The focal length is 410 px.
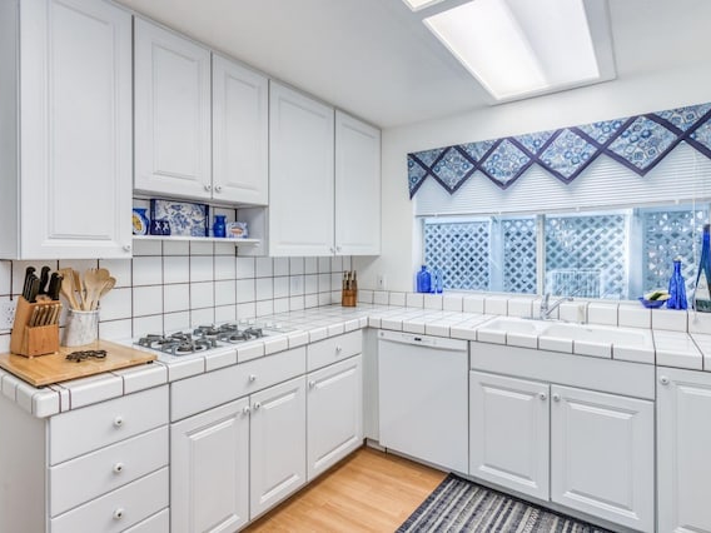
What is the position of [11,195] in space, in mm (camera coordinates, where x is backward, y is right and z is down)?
(-1507, -1219, -251)

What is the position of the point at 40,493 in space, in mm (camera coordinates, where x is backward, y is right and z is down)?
(-1297, -964, 698)

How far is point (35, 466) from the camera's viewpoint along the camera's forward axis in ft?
4.40

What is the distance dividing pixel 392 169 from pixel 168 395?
2287 millimetres

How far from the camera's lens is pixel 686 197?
209cm

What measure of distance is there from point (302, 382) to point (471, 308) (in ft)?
4.20

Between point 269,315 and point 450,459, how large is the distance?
139cm

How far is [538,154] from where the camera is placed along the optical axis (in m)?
2.51

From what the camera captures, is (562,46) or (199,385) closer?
(199,385)

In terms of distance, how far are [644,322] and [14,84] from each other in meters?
2.99

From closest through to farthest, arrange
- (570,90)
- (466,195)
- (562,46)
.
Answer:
(562,46)
(570,90)
(466,195)

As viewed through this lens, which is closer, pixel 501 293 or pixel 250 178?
pixel 250 178

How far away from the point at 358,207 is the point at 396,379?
1266 mm

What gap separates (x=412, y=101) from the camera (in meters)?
2.65

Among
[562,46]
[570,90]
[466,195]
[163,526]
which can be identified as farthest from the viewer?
[466,195]

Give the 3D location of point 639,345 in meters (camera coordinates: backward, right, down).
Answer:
(-1.87, 1.33, 0.37)

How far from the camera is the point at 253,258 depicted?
2585 mm

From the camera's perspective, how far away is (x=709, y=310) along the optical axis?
2.00 m

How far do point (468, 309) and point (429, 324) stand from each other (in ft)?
1.78

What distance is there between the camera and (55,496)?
1.27m

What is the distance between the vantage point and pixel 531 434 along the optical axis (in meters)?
2.02

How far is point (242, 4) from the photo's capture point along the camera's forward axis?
1.67 m

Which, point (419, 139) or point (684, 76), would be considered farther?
point (419, 139)
